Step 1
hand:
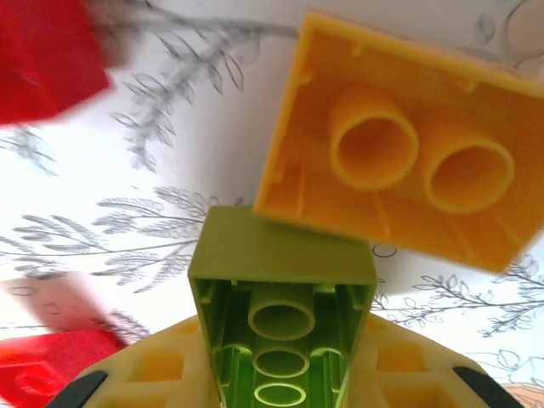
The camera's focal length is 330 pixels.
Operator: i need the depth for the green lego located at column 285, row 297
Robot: Along the camera's viewing axis, the green lego located at column 285, row 297 is 63 millimeters out.
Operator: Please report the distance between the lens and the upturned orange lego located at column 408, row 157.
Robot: The range from the camera to the upturned orange lego located at column 408, row 157 is 55 millimeters.
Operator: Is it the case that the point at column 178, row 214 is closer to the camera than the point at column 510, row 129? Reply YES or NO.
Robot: NO
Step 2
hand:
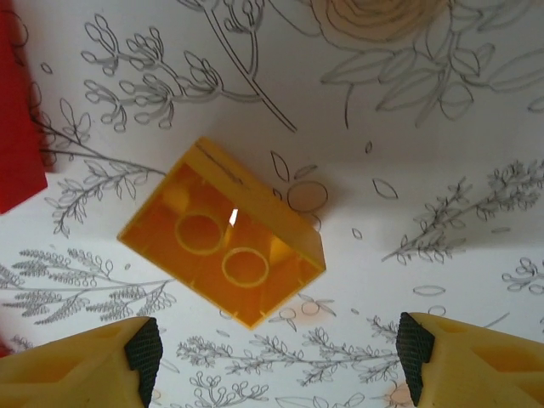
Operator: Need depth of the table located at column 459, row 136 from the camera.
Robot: The range from the camera to the table located at column 459, row 136 is 96 millimeters.
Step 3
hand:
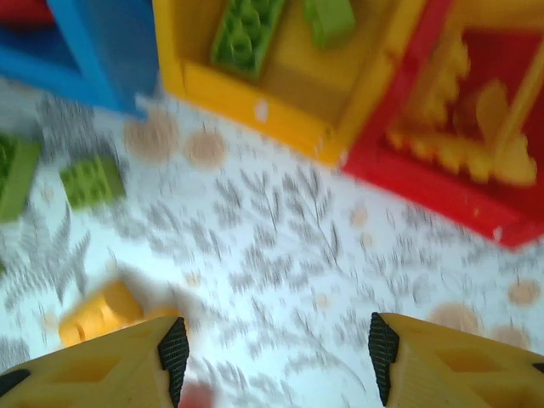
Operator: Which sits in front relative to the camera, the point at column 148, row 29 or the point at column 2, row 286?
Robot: Comparing how far the point at column 148, row 29 and the point at column 2, row 286 are from the camera, the nearer is the point at column 148, row 29.
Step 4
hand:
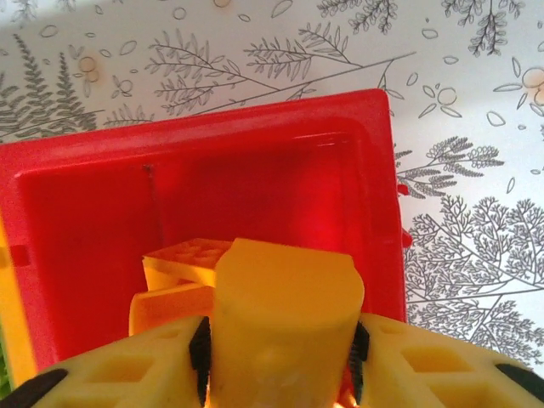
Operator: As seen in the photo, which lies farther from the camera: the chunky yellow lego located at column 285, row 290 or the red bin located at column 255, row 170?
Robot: Of the chunky yellow lego located at column 285, row 290 and the red bin located at column 255, row 170, the more remote from the camera is the red bin.
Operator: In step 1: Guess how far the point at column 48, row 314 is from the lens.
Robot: The depth of the point at column 48, row 314 is 121 millimeters.
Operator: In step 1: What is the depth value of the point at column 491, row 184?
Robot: From where the picture was taken, the point at column 491, row 184 is about 56 millimeters away.
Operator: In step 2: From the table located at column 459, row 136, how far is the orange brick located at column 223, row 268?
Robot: The table located at column 459, row 136 and the orange brick located at column 223, row 268 are 77 millimeters apart.
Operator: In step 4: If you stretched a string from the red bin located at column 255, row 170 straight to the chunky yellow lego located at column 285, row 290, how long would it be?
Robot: The distance of the red bin located at column 255, row 170 from the chunky yellow lego located at column 285, row 290 is about 98 millimeters.
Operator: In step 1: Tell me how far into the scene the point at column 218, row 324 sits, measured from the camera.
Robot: Along the camera's viewing axis, the point at column 218, row 324 is 70 millimeters out.
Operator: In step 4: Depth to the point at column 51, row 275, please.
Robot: In camera coordinates, the point at column 51, row 275 has a depth of 108 millimeters.
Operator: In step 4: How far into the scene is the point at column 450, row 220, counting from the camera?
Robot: The point at column 450, row 220 lies at roughly 160 millimeters from the camera.
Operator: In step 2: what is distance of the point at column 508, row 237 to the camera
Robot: The range from the camera to the point at column 508, row 237 is 109 millimeters.
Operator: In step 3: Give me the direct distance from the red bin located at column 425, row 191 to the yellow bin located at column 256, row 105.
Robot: The Euclidean distance from the red bin located at column 425, row 191 to the yellow bin located at column 256, row 105 measures 109 millimeters.
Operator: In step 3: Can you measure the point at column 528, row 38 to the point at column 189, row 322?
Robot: The real-world distance between the point at column 528, row 38 and the point at column 189, row 322 is approximately 287 millimeters.
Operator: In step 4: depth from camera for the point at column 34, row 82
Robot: Judging by eye, the point at column 34, row 82 is 178 millimeters from the camera.
